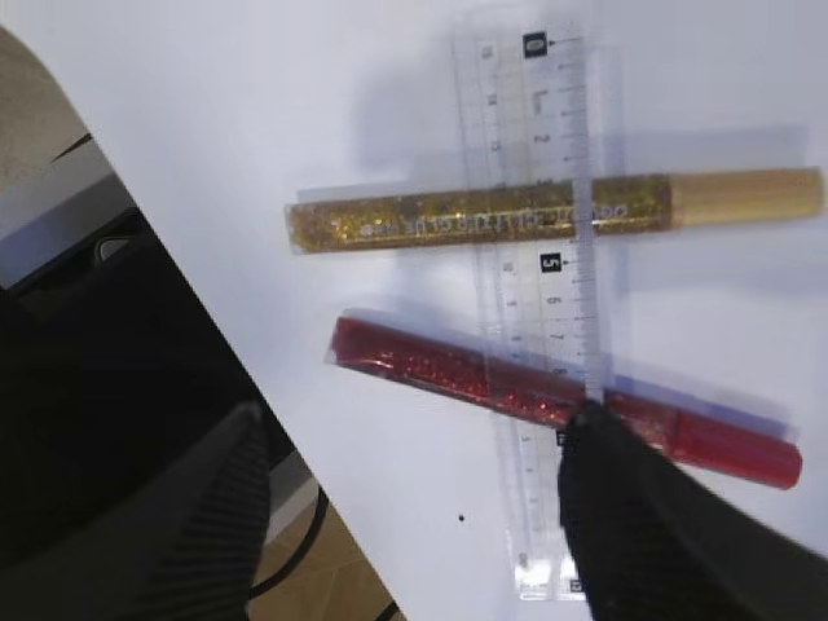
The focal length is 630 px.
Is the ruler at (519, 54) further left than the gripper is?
no
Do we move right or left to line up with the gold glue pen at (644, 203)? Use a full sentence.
In this image, the gold glue pen at (644, 203) sits on the gripper's right.
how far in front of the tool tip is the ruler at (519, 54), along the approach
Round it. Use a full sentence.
Ignoring sideways offset, the ruler at (519, 54) is ahead of the fingertips along the gripper's axis by 5 centimeters.
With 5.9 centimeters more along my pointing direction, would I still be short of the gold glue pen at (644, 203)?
no
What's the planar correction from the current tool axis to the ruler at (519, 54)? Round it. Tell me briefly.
Shift 3 centimeters right and 6 centimeters up.
